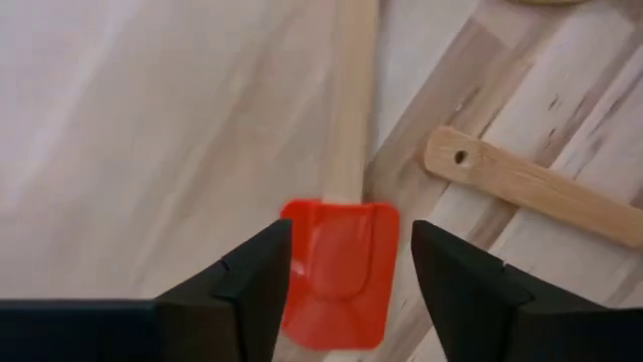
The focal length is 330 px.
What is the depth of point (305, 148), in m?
0.164
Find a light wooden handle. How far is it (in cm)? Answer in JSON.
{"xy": [463, 159], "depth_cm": 17.0}
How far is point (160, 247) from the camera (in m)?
0.165
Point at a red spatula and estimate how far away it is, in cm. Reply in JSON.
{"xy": [345, 230], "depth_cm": 16.5}
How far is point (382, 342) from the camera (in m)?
0.188
